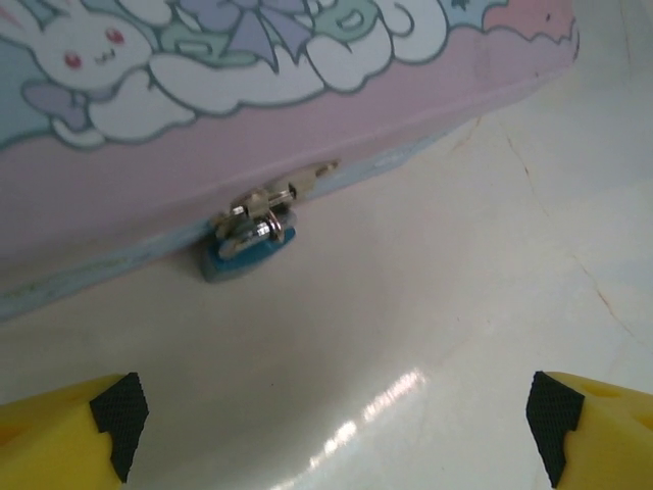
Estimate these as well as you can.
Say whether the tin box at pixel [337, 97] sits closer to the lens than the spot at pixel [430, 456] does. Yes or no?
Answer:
yes
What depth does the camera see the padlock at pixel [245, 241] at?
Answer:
Maybe 9.3 cm.
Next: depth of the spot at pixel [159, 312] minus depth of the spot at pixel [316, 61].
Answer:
5.2 cm farther.
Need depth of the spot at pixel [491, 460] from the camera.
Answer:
It's about 15.6 cm away.
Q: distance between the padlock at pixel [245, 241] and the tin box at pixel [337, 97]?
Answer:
About 4.0 cm, straight-line.
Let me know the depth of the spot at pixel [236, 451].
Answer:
Maybe 12.1 cm.
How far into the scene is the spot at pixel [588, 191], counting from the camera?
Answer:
Estimated at 20.7 cm.
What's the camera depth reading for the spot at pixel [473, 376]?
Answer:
Looks like 15.9 cm.
